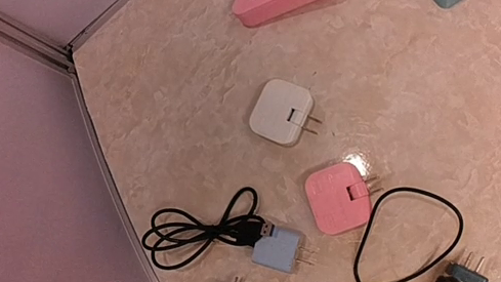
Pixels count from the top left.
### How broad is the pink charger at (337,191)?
59 millimeters

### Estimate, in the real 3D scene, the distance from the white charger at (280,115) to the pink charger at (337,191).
101 millimeters

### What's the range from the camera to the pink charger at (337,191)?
349 millimeters

